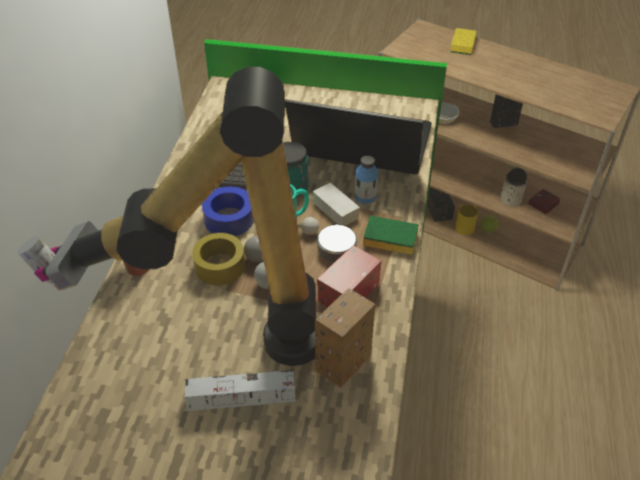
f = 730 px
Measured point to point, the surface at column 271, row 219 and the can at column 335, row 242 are 0.44 meters apart.
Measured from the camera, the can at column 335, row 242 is 1.55 meters away.
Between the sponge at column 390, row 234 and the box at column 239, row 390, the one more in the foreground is the box.
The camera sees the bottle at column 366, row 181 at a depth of 1.64 meters.
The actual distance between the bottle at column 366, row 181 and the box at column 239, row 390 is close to 0.59 meters.
